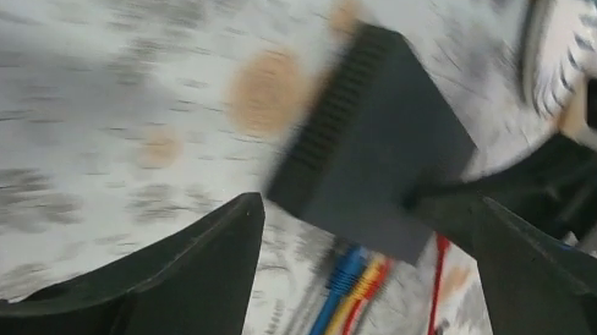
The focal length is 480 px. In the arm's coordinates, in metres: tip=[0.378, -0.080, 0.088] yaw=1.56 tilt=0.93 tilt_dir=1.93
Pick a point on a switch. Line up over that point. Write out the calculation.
Switch: pixel (368, 137)
Going straight down, the gripper lands at: (213, 124)
Offset right in the image ~ 0.066 m
Offset up in the image ~ -0.028 m
Image right, in the arm's axes = (cos(yaw), sin(yaw)) = (cos(1.56), sin(1.56)) = (0.011, 1.000)
Image up, in the arm's axes = (-sin(yaw), cos(yaw)) = (-1.000, 0.011)
Move = offset right * image right + offset up * image up = 0.066 * (0.011, 1.000) + (-0.028) * (-1.000, 0.011) = (0.029, 0.066) m
Target = tip + move = (0.378, -0.080) + (0.029, 0.066) = (0.407, -0.014) m
Distance to move = sqrt(0.029**2 + 0.066**2) = 0.072 m
Lined up before moving (within 0.02 m)? 0.072 >= 0.02, so no
